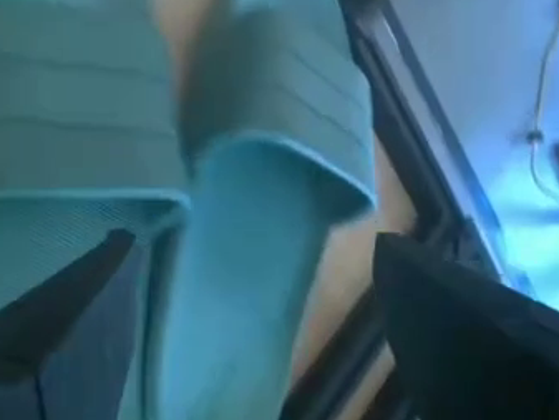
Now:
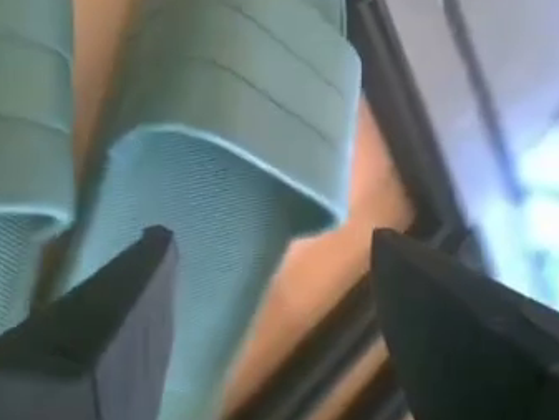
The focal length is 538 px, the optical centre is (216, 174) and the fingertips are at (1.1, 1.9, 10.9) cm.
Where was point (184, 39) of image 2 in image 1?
[247, 69]
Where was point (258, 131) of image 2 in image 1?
[310, 133]
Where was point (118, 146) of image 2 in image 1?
[204, 151]
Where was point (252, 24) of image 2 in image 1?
[291, 56]
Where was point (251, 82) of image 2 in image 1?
[298, 97]
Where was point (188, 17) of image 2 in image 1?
[246, 54]
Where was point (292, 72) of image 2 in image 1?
[325, 90]
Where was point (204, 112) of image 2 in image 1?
[272, 118]
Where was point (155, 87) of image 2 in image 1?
[230, 102]
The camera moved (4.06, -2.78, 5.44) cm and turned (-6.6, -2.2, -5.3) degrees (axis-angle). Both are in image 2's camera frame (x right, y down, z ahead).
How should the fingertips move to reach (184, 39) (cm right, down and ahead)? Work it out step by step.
Match in image 1: (247, 69)
Lens distortion: small
With the camera's turn undone = (247, 69) rotated by (6.6, 2.2, 5.3) degrees = (282, 7)
Shift in x = 282 − 184 = 98 px
Pixels from centre = 282 − 216 = 66 px
Depth = (focal length × move right − pixels from centre × move ahead) ÷ shift = (538 × 4.06 − 66 × 5.44) ÷ 98 = (2184.28 − 359.04) ÷ 98 = 1825.24 ÷ 98 = 18.6 cm
Right of the camera = (x − centre x) × depth ÷ focal length = (184 − 216) × 18.6 ÷ 538 = -1.1 cm
Down from the camera = (y − centre y) × depth ÷ focal length = (39 − 174) × 18.6 ÷ 538 = -4.7 cm
From the fingertips = (right, down, depth) − fingertips = (-1.1, -4.7, 18.6) − (1.1, 1.9, 10.9) = (-2.2, -6.6, 7.7) cm
Between the fingers? no
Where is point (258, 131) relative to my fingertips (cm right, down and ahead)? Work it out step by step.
Match in image 1: (310, 133)
Lens distortion: small
With the camera's turn undone = (310, 133) rotated by (6.6, 2.2, 5.3) degrees = (339, 79)
Shift in x = 339 − 258 = 81 px
Pixels from centre = 339 − 216 = 123 px
Depth = (focal length × move right − pixels from centre × move ahead) ÷ shift = (538 × 4.06 − 123 × 5.44) ÷ 81 = (2184.28 − 669.12) ÷ 81 = 1515.16 ÷ 81 = 18.7 cm
Right of the camera = (x − centre x) × depth ÷ focal length = (258 − 216) × 18.7 ÷ 538 = 1.5 cm
Down from the camera = (y − centre y) × depth ÷ focal length = (131 − 174) × 18.7 ÷ 538 = -1.5 cm
From the fingertips = (right, down, depth) − fingertips = (1.5, -1.5, 18.7) − (1.1, 1.9, 10.9) = (0.4, -3.4, 7.8) cm
Between the fingers? no
